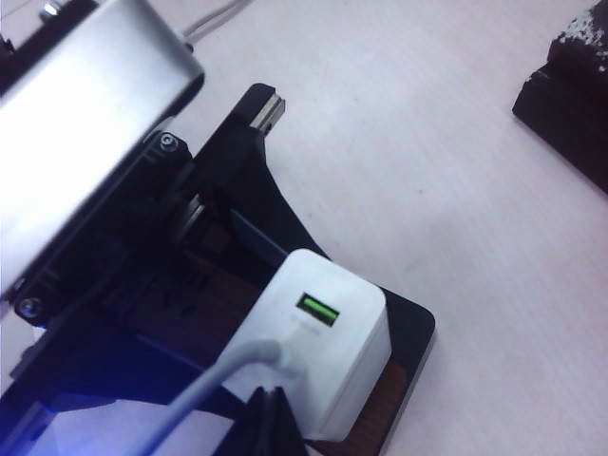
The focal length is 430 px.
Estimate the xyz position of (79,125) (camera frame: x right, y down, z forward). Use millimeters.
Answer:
(-46, -20, 86)

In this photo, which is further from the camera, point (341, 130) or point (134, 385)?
point (341, 130)

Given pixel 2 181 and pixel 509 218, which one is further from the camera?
pixel 509 218

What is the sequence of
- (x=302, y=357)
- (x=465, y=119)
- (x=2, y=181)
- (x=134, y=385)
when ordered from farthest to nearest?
(x=465, y=119) > (x=134, y=385) > (x=302, y=357) > (x=2, y=181)

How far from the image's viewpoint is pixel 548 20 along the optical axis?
10.30 inches

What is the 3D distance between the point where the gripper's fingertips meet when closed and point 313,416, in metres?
0.02

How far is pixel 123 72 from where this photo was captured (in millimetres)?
89

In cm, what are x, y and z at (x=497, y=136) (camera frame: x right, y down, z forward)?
(10.4, -5.0, 24.1)

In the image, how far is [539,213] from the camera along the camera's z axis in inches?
8.66

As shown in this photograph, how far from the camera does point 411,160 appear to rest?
249 millimetres

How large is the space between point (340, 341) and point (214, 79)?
9.83 inches

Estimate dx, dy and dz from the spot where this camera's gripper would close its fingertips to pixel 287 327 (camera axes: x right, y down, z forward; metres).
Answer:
(0.003, -0.008, 0.027)

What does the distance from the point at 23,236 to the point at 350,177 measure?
19.2 centimetres

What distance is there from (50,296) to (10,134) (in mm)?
66

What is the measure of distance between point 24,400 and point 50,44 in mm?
103

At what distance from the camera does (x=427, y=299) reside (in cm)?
21.8

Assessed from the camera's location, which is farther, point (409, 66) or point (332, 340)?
point (409, 66)

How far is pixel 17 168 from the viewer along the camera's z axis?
8.3 cm

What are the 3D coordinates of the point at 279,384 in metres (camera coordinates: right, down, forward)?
(-0.008, 0.043, 0.117)

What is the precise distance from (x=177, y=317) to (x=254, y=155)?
6.3 centimetres

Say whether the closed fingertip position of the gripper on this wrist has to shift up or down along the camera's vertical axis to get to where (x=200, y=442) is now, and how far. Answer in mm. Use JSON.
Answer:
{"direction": "down", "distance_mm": 72}

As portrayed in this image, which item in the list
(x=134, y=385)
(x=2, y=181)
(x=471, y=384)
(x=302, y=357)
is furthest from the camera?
(x=471, y=384)

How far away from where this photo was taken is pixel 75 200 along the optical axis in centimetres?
8.6

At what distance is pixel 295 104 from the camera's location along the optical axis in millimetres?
286

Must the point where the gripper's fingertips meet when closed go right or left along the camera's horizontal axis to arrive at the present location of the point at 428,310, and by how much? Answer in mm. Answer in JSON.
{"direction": "right", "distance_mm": 69}

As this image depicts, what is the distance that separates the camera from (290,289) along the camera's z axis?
12.8cm
